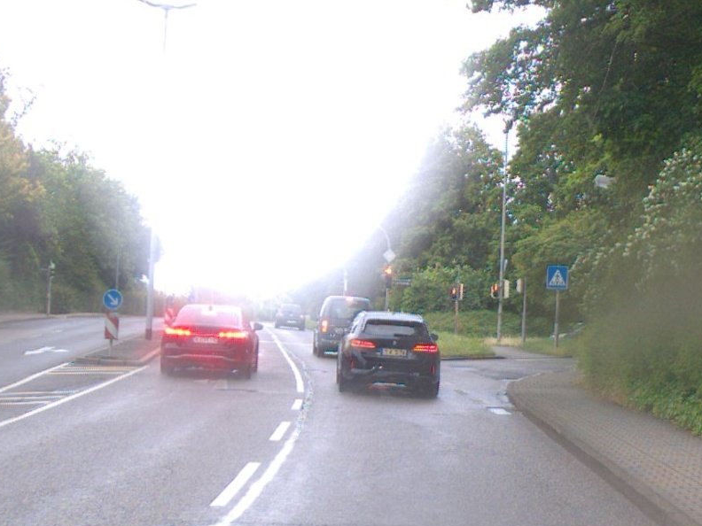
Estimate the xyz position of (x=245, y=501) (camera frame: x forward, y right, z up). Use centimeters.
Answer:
(1155, -84, -182)

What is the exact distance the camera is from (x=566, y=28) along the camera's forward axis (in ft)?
86.5

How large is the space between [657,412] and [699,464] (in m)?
6.72

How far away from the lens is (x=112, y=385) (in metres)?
26.9

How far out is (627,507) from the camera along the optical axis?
451 inches

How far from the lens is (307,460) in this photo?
14826 mm

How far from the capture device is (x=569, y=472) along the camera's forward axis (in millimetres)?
14176

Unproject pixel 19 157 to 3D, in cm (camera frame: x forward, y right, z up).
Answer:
(6694, -1491, 456)

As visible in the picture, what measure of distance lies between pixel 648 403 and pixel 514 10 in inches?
361

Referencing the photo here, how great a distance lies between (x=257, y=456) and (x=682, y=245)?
8.35m

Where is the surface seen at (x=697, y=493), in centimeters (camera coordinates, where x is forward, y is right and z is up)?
(1127, 278, -177)

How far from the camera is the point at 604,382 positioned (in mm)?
28465

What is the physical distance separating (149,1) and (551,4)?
74.3ft

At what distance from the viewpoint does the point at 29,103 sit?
67.3m

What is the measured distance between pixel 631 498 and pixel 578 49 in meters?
16.8

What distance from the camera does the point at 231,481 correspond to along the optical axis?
12.9 meters

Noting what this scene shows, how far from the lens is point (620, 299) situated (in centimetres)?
3063
